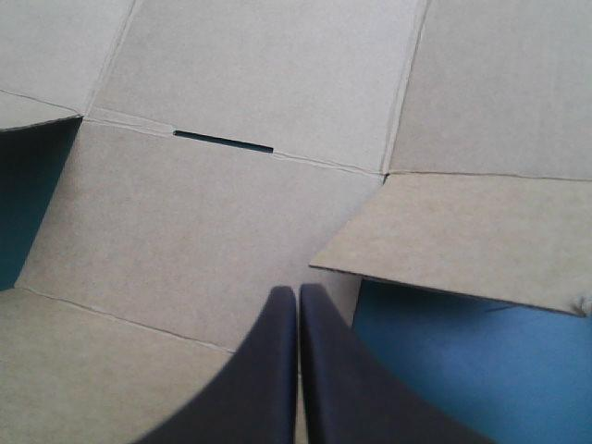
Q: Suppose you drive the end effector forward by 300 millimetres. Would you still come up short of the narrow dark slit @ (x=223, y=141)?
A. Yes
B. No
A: B
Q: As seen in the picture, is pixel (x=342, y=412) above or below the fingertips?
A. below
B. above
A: A
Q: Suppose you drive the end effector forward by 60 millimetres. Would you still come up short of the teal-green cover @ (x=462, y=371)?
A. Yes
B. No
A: B
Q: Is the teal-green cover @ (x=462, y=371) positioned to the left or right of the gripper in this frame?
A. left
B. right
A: B
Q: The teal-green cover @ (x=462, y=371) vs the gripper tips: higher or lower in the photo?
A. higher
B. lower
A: B
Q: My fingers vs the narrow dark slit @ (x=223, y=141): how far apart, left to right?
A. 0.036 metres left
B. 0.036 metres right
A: A
